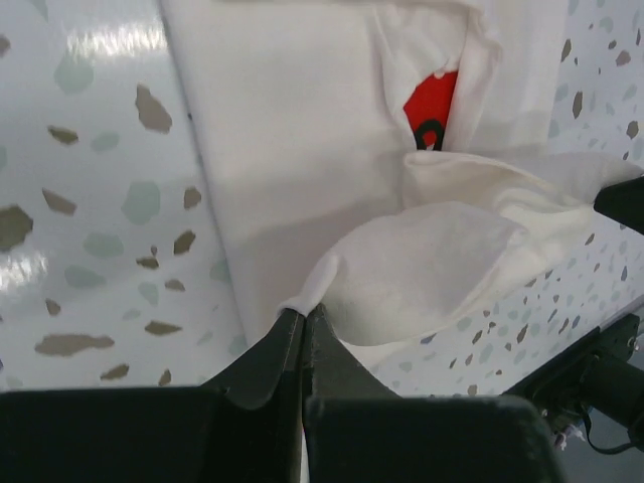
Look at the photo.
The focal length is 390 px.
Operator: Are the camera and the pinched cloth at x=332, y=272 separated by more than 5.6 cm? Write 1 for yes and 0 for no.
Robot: 1
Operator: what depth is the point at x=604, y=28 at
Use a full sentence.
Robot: The distance between the lens and the point at x=604, y=28 is 29.7 cm.
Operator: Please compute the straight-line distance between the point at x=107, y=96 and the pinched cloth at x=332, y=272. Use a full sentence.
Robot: The point at x=107, y=96 and the pinched cloth at x=332, y=272 sit about 12.0 cm from each other.
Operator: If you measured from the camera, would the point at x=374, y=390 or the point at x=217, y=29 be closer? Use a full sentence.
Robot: Comparing the point at x=374, y=390 with the point at x=217, y=29, the nearer to the camera is the point at x=374, y=390.
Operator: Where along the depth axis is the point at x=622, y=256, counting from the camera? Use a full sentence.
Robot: The estimated depth of the point at x=622, y=256 from the camera is 43.2 cm.
